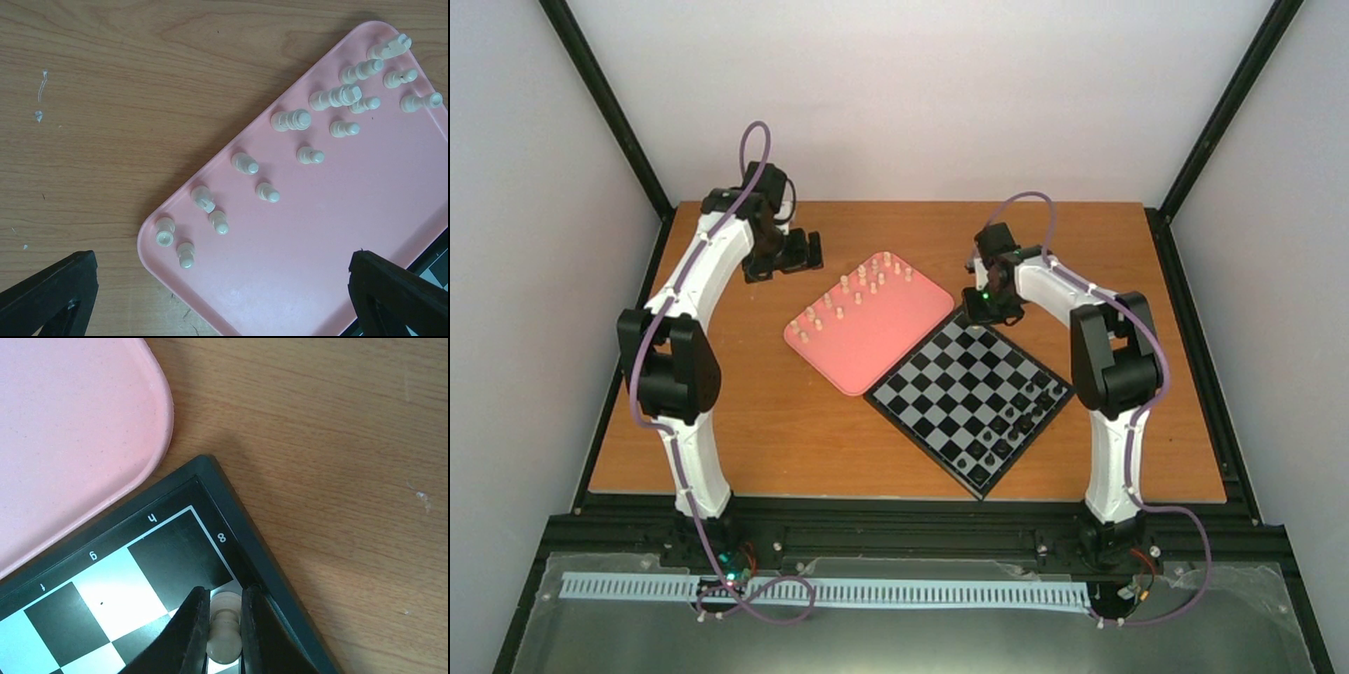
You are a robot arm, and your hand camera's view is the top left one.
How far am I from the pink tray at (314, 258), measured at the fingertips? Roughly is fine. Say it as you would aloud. Twenty-one centimetres
